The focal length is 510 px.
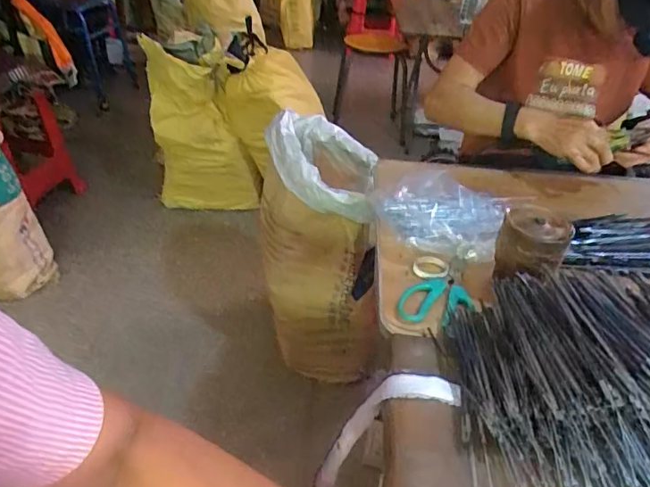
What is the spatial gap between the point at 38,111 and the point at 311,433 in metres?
1.806

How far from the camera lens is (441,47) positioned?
270.2 cm

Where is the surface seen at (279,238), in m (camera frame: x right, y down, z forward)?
(-0.103, -0.011, 1.174)

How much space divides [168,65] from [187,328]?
0.800 metres

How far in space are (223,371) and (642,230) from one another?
101.8 centimetres

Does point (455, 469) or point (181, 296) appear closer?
point (455, 469)

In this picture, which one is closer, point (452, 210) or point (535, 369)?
point (535, 369)

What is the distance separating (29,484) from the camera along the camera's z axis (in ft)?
0.986

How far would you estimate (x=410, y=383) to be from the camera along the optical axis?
0.556 m

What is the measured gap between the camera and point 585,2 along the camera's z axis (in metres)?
0.995

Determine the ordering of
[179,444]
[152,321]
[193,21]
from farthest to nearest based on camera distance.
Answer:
[193,21], [152,321], [179,444]

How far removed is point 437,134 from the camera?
2258 millimetres

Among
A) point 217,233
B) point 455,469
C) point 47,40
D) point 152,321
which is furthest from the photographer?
point 47,40

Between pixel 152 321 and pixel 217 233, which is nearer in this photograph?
pixel 152 321

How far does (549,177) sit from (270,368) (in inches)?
32.13

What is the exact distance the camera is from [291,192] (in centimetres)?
109.1

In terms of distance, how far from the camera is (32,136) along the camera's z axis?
2134 mm

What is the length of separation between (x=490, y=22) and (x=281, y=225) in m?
0.612

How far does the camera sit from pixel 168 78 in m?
1.644

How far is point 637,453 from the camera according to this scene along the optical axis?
1.482 ft

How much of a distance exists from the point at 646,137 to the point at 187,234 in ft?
4.460

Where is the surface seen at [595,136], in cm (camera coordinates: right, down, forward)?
(45.2, -17.9, 86.5)

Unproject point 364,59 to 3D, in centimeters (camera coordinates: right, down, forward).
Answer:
(19.0, -88.3, 247.6)
